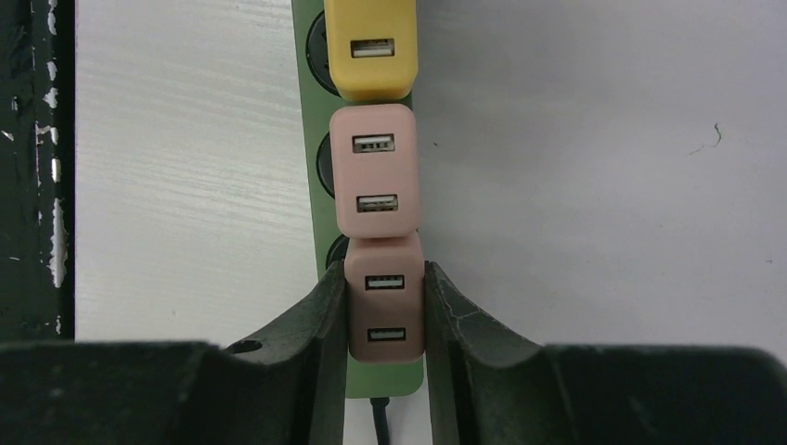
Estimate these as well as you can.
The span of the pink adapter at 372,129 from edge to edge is 1 inch.
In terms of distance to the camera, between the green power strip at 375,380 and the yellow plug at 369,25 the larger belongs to the green power strip.
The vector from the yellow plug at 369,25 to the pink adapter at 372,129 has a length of 1 inch.
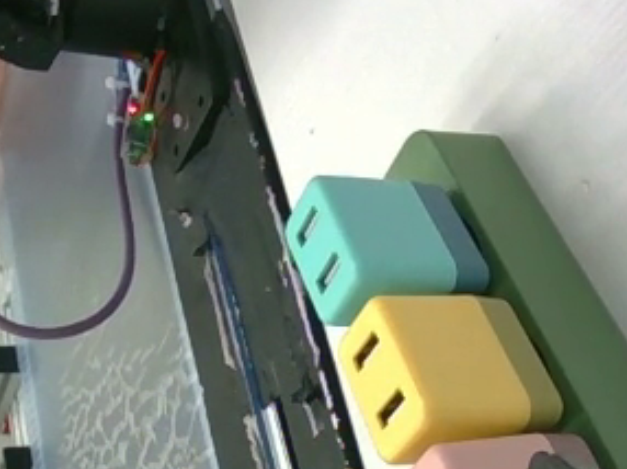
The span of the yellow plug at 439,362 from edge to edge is 2 inches.
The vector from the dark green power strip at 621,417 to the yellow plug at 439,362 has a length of 2 inches.
